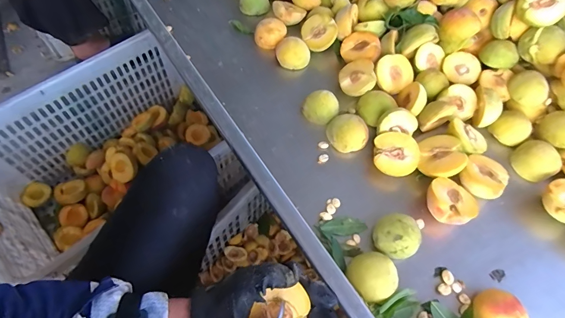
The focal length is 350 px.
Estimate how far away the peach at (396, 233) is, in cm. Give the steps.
Endpoints: (371, 236), (421, 236)
True size ≈ 6.5 cm
Apparent size = 421 - 371 = 50 px
Distance from the camera = focal length · true size / apparent size = 350 · 6.5 / 50 = 45.5 cm
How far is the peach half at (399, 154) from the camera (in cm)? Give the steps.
Endpoints: (373, 154), (420, 154)
True size ≈ 6.9 cm
Apparent size = 420 - 373 = 47 px
Distance from the camera = focal length · true size / apparent size = 350 · 6.9 / 47 = 51.4 cm
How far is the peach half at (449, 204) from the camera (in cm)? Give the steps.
Endpoints: (426, 203), (478, 203)
True size ≈ 7.0 cm
Apparent size = 478 - 426 = 52 px
Distance from the camera = focal length · true size / apparent size = 350 · 7.0 / 52 = 47.1 cm
